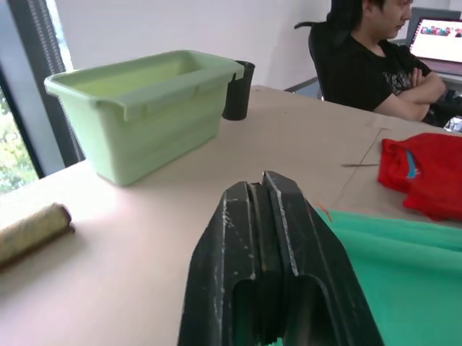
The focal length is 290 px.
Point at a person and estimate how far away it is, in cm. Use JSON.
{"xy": [375, 60], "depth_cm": 96.1}
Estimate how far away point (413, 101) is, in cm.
97.1
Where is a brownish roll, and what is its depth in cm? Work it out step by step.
Location: (32, 232)
Edges: (23, 219), (38, 248)
Apparent size = sqrt((38 - 23)^2 + (248 - 219)^2) = 33 px
Physical size ≈ 3.8 cm
Distance = focal length * physical size / apparent size = 290 * 3.8 / 33 = 33.4 cm
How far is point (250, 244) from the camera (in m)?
0.06
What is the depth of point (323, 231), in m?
0.07
